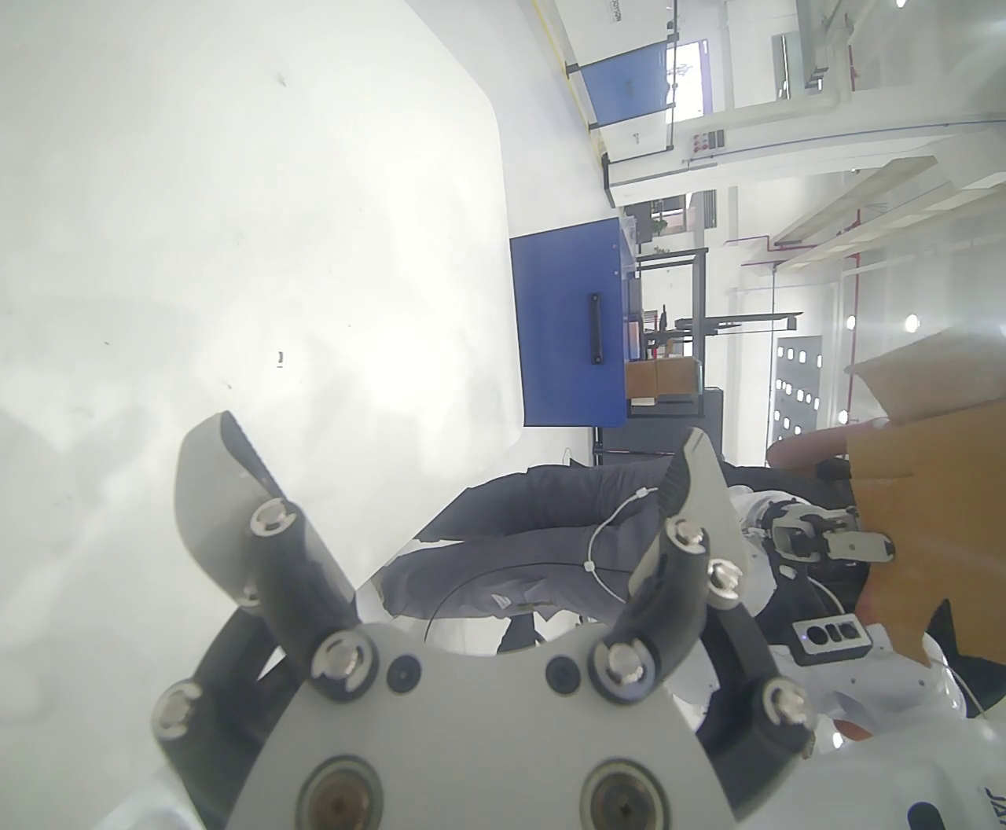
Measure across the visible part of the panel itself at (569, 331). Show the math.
Real span ~ 38.6 cm
Edge pixels: (565, 228), (573, 425)
Apparent span = sqrt((573 - 565)**2 + (425 - 228)**2) = 197 px
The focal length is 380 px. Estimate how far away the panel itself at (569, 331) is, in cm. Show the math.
Distance = focal length * real span / apparent span = 380 * 38.6 / 197 = 74.5 cm
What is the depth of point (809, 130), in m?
4.129
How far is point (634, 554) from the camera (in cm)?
79.2
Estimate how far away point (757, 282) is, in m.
6.260
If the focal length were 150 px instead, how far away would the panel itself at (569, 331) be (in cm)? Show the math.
Distance = focal length * real span / apparent span = 150 * 38.6 / 197 = 29.4 cm
